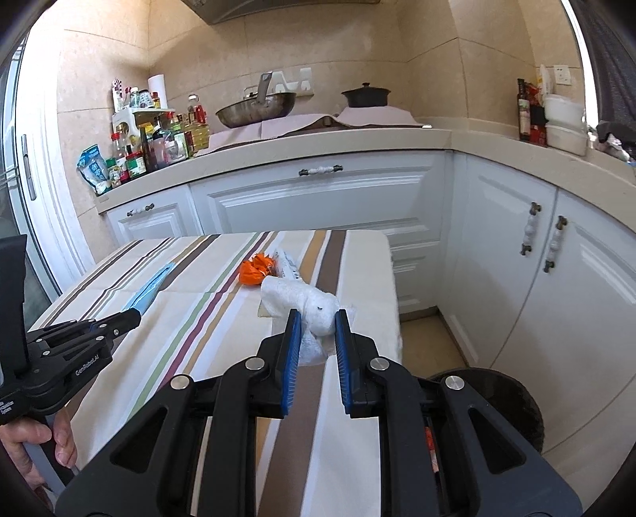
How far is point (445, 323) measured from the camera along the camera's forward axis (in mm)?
909

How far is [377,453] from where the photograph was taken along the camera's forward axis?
13.0 centimetres

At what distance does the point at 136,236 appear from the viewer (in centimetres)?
67.6

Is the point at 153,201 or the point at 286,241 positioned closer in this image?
the point at 286,241

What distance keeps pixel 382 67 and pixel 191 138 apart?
93.9cm

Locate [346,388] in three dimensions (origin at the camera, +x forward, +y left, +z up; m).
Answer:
(0.072, -0.009, -0.043)

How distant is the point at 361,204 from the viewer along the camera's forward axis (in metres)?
0.697

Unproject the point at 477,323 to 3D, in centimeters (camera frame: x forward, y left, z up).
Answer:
(62.4, -49.3, -20.8)

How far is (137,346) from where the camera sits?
240mm

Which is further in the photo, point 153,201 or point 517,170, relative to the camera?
point 153,201

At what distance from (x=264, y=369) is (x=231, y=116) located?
0.903 metres

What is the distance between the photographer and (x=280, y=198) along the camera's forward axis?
67.4cm

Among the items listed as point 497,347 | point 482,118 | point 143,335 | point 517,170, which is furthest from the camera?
point 482,118

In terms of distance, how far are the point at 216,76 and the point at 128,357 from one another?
1240mm

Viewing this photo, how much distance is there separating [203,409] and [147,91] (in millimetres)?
1193

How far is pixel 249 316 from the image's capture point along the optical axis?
28.2 cm

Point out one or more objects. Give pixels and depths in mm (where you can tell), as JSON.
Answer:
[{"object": "crumpled white tissue", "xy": [306, 302], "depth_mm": 130}, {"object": "dark round trash bin", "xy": [501, 393]}, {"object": "white cabinets", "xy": [516, 259], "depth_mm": 432}]

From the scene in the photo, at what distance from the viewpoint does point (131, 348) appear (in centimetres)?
23.7
